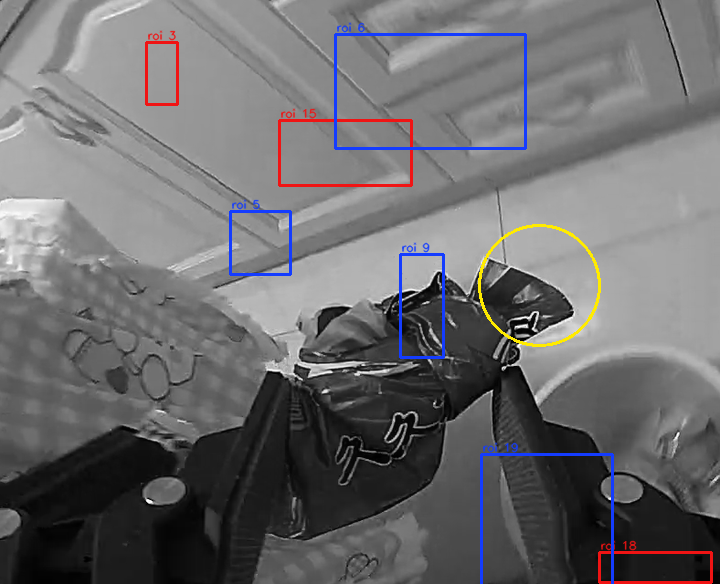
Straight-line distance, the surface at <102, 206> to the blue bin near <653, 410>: 1.003 m.
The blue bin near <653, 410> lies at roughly 0.612 m from the camera.
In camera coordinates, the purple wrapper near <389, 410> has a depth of 0.118 m.
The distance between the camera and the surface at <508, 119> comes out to 0.771 m.
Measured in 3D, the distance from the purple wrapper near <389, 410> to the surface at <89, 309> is 0.378 m.
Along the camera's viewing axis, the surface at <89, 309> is 0.421 m out.
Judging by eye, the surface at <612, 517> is 0.077 m from the camera.
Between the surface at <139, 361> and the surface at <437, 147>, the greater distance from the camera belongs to the surface at <437, 147>.
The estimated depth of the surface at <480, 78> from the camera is 0.699 m.
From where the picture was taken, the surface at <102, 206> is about 1.022 m away.
